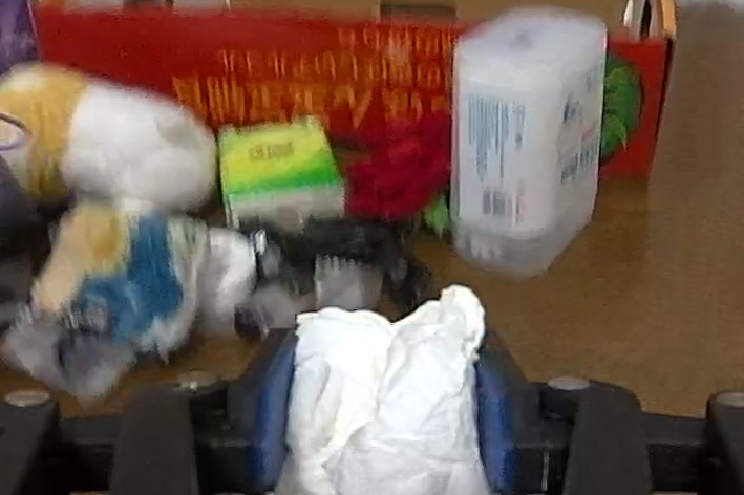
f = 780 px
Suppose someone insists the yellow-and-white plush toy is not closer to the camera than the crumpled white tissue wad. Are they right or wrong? right
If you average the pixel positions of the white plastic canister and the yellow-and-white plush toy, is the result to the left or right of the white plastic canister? left
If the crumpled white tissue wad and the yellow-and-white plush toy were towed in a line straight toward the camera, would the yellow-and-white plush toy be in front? no
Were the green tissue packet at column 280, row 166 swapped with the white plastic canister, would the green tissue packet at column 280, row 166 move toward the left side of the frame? no
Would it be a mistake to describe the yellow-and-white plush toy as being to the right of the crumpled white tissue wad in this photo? yes
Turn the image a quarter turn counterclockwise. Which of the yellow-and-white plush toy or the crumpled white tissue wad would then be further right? the crumpled white tissue wad
